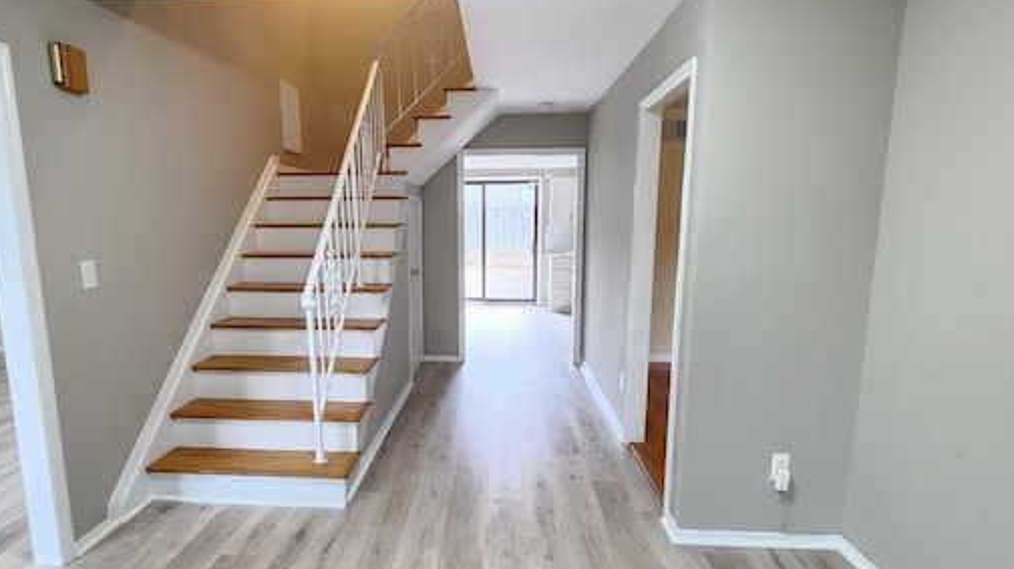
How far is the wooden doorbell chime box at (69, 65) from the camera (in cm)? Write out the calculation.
Edges: (69, 43), (69, 93)
True size ≈ 19.2 cm
Size in pixels = 93 - 43 = 50 px
Focal length ≈ 510 px
Distance = focal length · true size / size in pixels = 510 · 19.2 / 50 = 195.8 cm
